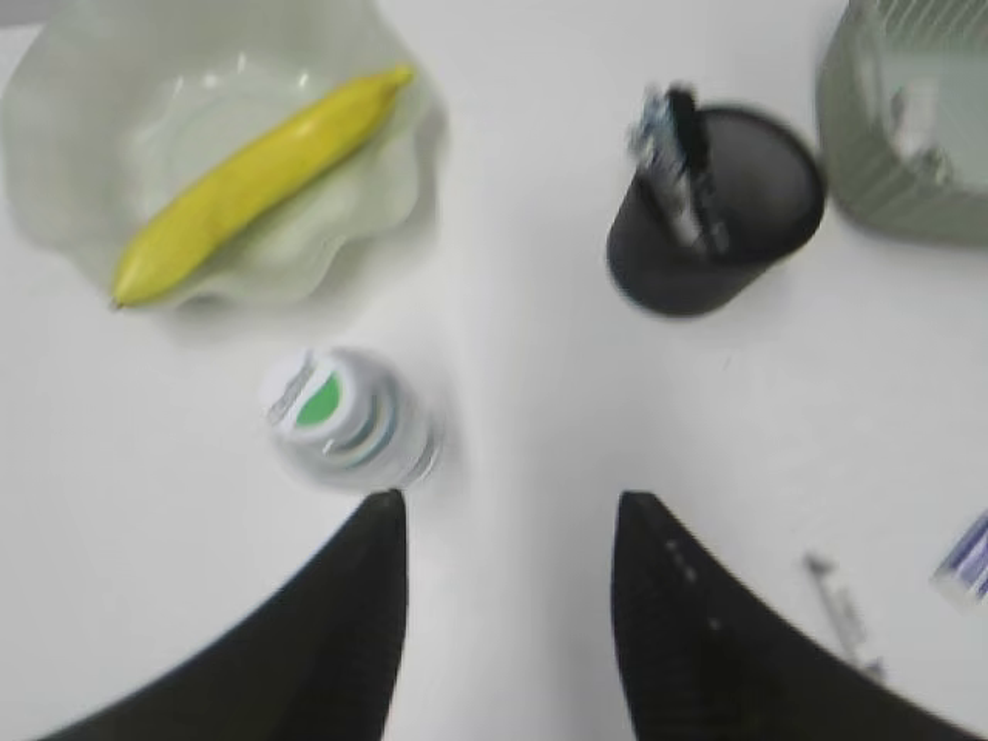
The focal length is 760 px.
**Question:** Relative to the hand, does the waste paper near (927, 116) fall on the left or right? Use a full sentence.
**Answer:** Relative to the gripper, the waste paper near (927, 116) is on the right.

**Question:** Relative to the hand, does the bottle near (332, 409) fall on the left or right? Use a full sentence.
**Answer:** Relative to the gripper, the bottle near (332, 409) is on the left.

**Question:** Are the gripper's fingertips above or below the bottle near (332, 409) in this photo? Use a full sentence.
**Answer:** The gripper's fingertips appear below the bottle near (332, 409) in the photo.

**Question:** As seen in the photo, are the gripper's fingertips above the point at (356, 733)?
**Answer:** Yes.

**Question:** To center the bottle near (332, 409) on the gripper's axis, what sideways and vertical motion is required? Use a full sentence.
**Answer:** The sideways and vertical offset from the gripper's axis to the bottle near (332, 409) is 2.1 inches left and 1.1 inches down.

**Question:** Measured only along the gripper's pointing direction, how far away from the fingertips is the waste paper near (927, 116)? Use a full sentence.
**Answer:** Only counting the approach direction, the waste paper near (927, 116) is forward of the fingertip plane by 14.2 inches.

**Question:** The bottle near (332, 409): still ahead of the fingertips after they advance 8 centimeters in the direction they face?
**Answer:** yes

